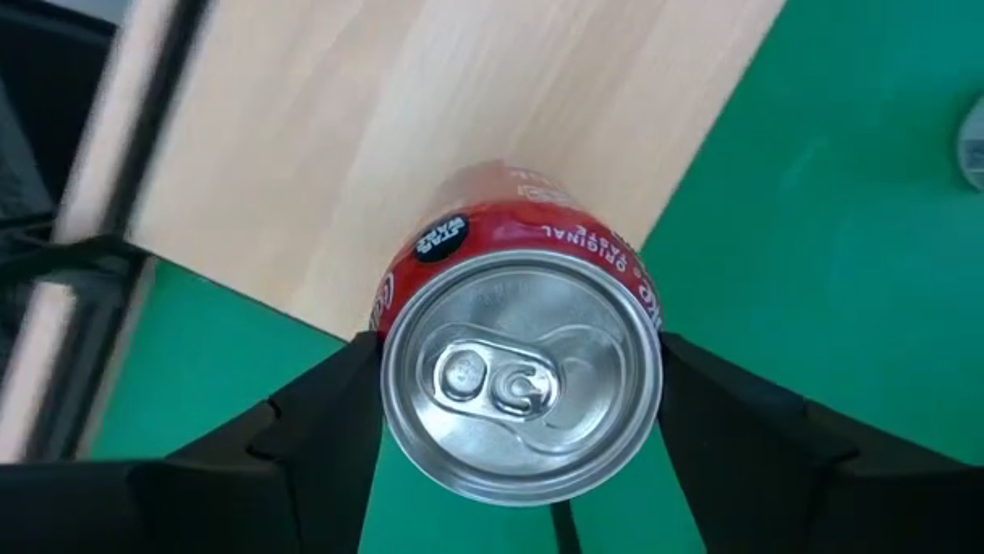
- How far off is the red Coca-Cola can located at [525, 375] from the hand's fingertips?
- 6 millimeters
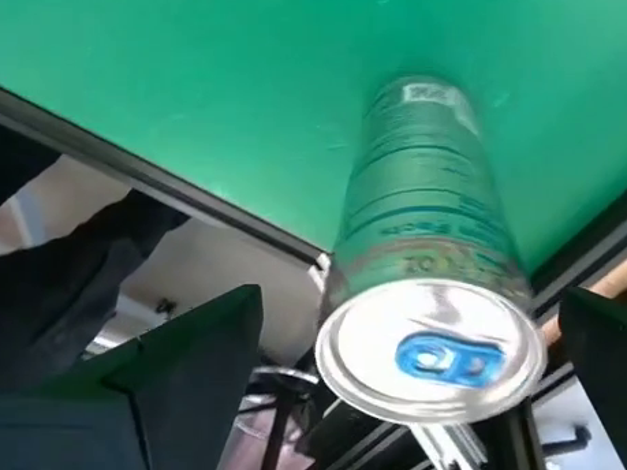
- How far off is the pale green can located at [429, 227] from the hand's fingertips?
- 21 millimeters
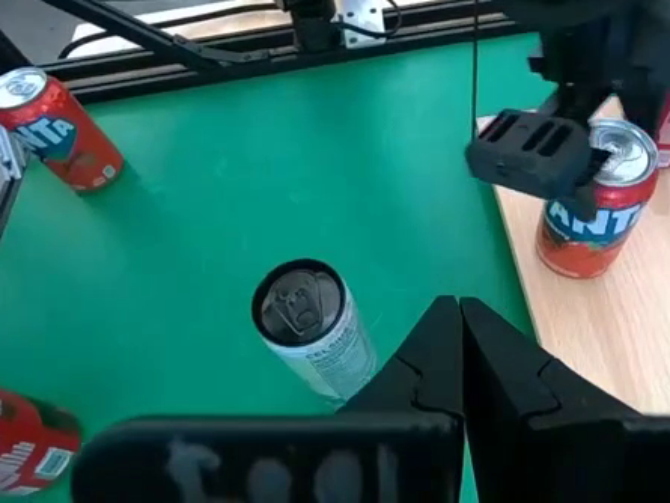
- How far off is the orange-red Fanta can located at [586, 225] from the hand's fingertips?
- 232 millimeters
